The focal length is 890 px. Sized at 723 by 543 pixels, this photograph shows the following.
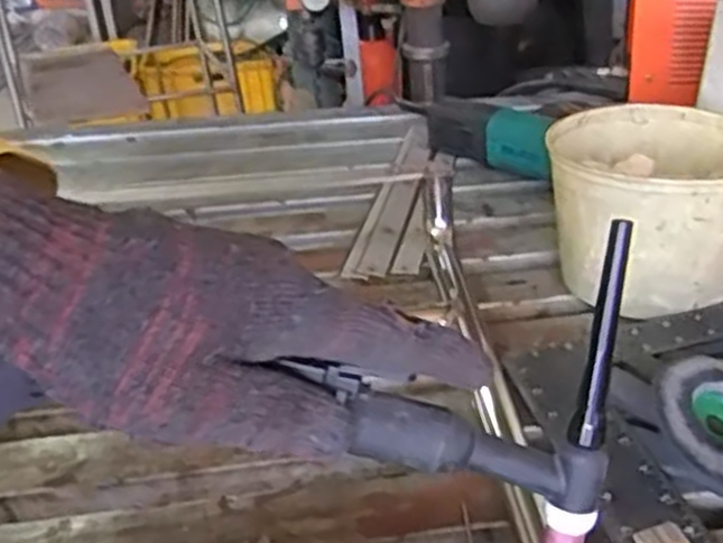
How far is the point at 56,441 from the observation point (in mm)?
577

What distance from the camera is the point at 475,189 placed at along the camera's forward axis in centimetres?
88.7

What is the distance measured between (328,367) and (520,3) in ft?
5.10

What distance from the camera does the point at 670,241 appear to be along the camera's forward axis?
23.28 inches

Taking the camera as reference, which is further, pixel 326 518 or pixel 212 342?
pixel 326 518

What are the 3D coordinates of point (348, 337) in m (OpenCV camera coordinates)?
(-0.004, 0.024, 0.332)

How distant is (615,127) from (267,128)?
48.6cm

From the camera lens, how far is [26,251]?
0.30 metres

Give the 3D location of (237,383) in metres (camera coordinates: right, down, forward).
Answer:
(-0.042, 0.039, 0.316)

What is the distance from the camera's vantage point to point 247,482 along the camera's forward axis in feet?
1.79

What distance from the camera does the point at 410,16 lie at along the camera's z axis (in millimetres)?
1834

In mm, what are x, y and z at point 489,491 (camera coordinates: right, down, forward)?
(72, 123, 488)

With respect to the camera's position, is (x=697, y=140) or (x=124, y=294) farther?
(x=697, y=140)

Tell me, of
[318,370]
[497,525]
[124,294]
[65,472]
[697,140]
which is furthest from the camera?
[697,140]

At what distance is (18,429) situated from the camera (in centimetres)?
60.4

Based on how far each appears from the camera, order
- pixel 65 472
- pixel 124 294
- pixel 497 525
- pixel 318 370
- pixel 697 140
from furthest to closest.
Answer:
1. pixel 697 140
2. pixel 65 472
3. pixel 497 525
4. pixel 318 370
5. pixel 124 294

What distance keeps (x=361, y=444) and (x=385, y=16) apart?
2.18 m

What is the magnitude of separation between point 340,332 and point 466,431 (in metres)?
0.07

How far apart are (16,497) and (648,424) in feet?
1.22

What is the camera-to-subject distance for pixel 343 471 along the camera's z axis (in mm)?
547

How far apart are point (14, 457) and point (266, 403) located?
12.15 inches

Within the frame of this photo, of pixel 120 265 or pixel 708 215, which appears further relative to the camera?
pixel 708 215

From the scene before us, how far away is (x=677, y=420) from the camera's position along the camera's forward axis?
0.47m
